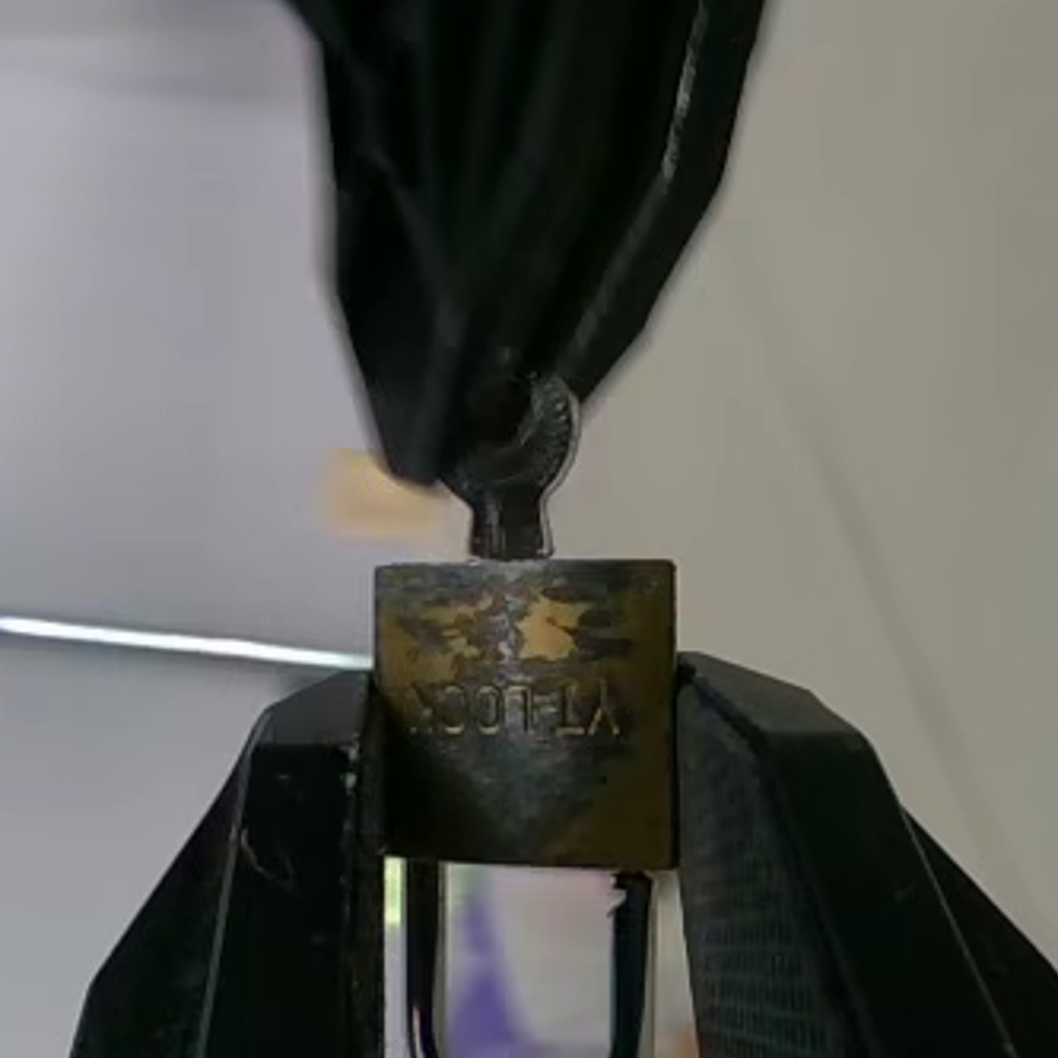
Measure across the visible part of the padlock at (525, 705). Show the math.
Real size ≈ 2.3 cm
Edge pixels: (525, 560), (525, 865)
Size in the image = 865 - 560 = 305 px
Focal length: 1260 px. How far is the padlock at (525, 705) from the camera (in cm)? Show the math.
Distance from the camera = focal length * real size / size in the image = 1260 * 2.3 / 305 = 9.5 cm
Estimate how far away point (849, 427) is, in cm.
36.3
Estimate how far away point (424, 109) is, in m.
0.084
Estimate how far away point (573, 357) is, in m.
0.093
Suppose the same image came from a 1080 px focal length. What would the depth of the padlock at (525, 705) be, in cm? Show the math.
Distance from the camera = focal length * real size / size in the image = 1080 * 2.3 / 305 = 8.1 cm
